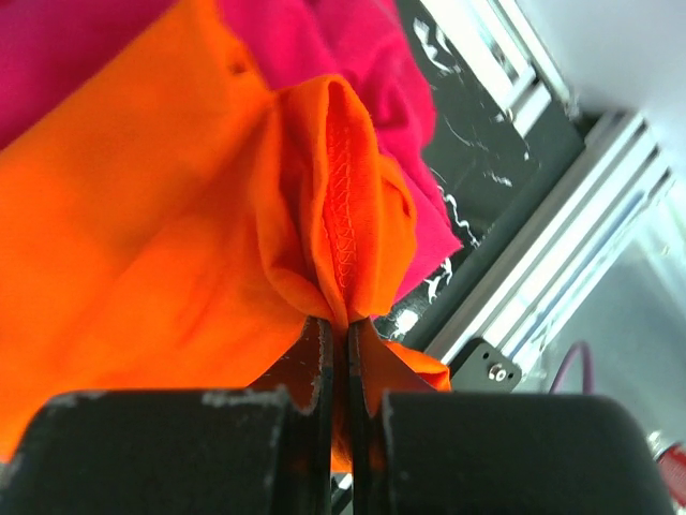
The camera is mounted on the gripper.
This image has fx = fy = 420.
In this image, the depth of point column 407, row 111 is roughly 7.4 inches.
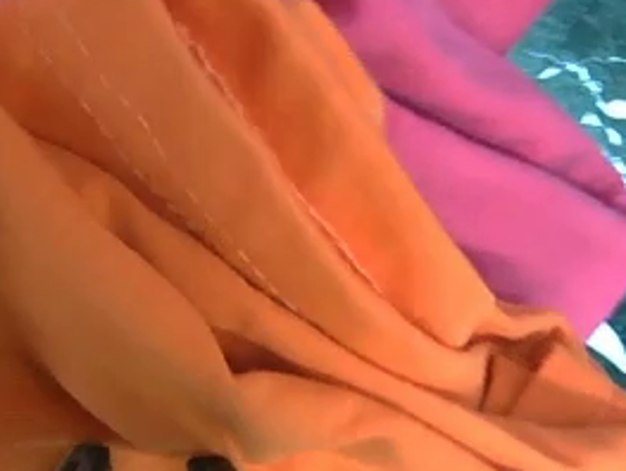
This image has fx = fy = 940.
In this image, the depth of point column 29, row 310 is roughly 5.0 inches.
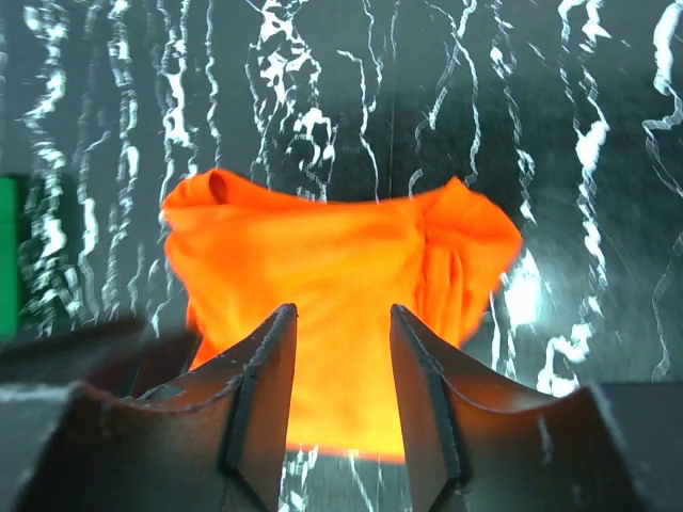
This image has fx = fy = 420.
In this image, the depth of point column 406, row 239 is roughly 10.5 inches.
